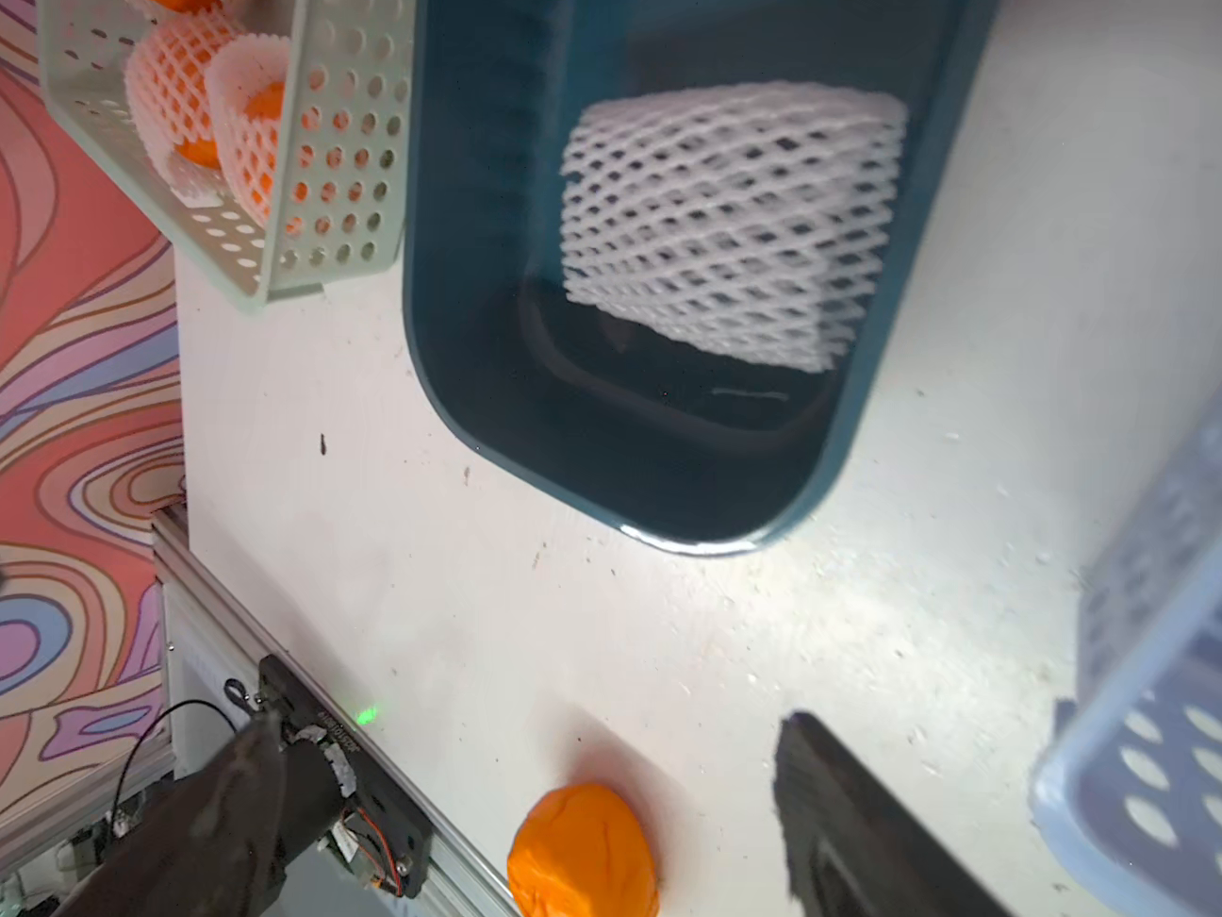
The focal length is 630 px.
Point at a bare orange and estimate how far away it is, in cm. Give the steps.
Pixel: (582, 872)
Edge pixels: (506, 870), (658, 870)
Span in pixels = 658 - 506 = 152 px
Real span ~ 7.3 cm
Depth = focal length * real span / span in pixels = 630 * 7.3 / 152 = 30.3 cm
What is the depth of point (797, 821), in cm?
8.7
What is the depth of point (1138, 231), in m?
0.16
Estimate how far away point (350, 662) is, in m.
0.46
